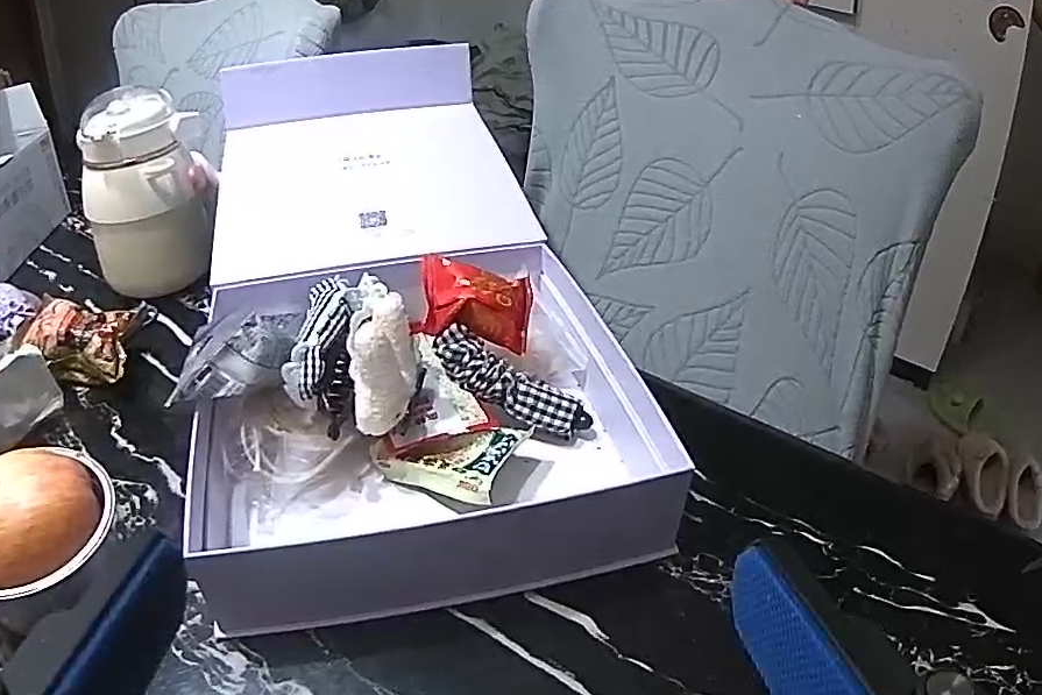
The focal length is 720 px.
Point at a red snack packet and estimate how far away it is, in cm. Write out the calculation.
Position in the image: (477, 298)
Edge pixels: (425, 294), (529, 315)
Apparent size = √((529 − 425)² + (315 − 294)²) = 106 px
Real size ≈ 6.1 cm
Depth = focal length × real size / apparent size = 720 × 6.1 / 106 = 41.4 cm
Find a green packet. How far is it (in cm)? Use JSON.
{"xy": [465, 466], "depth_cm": 35.0}
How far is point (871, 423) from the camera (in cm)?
57.2
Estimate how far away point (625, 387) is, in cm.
36.4
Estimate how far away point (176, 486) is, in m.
0.377
